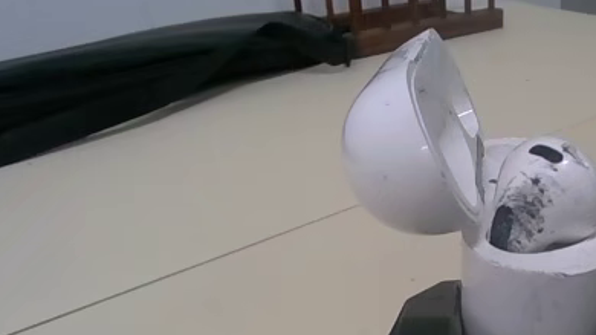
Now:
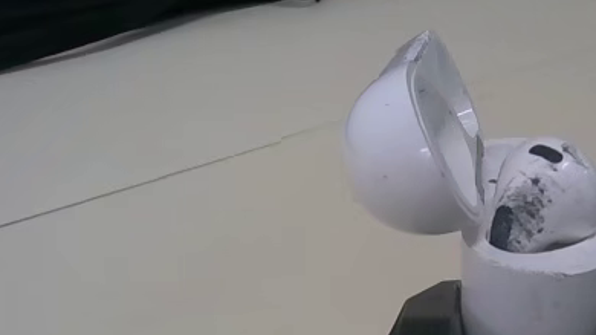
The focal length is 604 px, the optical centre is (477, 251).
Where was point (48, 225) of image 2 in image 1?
[100, 298]
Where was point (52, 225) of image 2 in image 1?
[104, 298]
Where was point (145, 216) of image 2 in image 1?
[195, 285]
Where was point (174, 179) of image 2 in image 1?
[221, 247]
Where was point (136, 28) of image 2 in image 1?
[176, 100]
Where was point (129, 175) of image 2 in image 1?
[176, 244]
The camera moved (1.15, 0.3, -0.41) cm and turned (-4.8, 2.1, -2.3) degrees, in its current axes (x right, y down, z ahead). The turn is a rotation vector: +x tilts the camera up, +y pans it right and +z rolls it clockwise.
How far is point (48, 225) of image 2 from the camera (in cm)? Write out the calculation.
Same point in image 1: (100, 298)
Lens distortion: too large to triangulate
Depth by eye ≈ 23.3 cm
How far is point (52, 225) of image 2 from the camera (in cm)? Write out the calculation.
Same point in image 1: (104, 298)
Lens distortion: too large to triangulate
Depth by eye ≈ 23.3 cm
